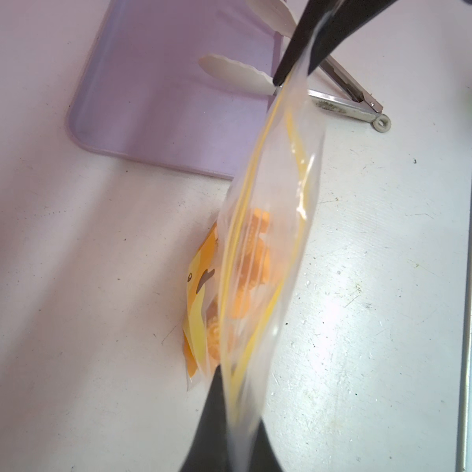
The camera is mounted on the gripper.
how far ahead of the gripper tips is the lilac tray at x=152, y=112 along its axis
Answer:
I'd say 27.0 centimeters.
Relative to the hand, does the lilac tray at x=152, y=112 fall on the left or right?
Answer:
The answer is left.
